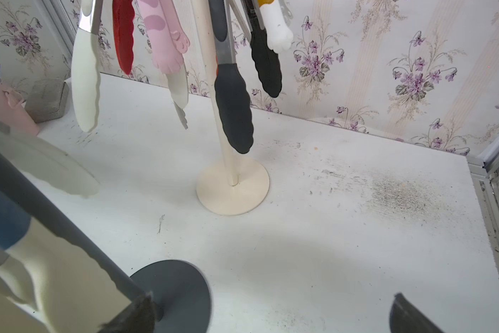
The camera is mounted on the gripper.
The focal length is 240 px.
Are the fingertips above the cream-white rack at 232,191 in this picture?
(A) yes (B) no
(B) no
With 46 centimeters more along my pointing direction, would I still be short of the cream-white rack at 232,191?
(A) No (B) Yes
(A) No
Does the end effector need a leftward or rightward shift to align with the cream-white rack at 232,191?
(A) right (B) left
(B) left
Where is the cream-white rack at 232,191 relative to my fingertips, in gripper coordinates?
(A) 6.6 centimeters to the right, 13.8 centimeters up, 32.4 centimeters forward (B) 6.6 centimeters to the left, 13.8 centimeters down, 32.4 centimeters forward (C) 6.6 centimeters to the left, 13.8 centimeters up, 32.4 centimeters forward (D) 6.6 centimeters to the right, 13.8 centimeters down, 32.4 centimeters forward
(B) 6.6 centimeters to the left, 13.8 centimeters down, 32.4 centimeters forward
